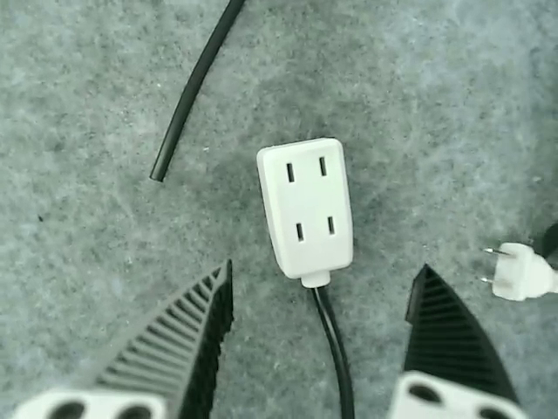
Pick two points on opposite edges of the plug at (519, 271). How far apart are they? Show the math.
Actual size: about 2.4 cm
Edges: (519, 243), (519, 300)
Size in the image = 300 - 243 = 57 px
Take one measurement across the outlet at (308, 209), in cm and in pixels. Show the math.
Actual size: about 4.8 cm
Edges: (297, 143), (319, 271)
Size in the image = sqrt((319 - 297)^2 + (271 - 143)^2) = 130 px
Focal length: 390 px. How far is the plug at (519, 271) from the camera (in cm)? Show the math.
Depth = focal length * actual size / size in the image = 390 * 2.4 / 57 = 16.4 cm
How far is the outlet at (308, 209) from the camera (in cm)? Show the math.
Depth = focal length * actual size / size in the image = 390 * 4.8 / 130 = 14.4 cm
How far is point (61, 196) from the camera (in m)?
0.150
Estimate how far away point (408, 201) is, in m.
0.171
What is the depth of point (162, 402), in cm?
7.2
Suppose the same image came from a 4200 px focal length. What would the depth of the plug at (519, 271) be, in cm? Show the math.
Depth = focal length * actual size / size in the image = 4200 * 2.4 / 57 = 176.8 cm
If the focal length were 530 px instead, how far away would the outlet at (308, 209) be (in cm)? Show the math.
Depth = focal length * actual size / size in the image = 530 * 4.8 / 130 = 19.6 cm
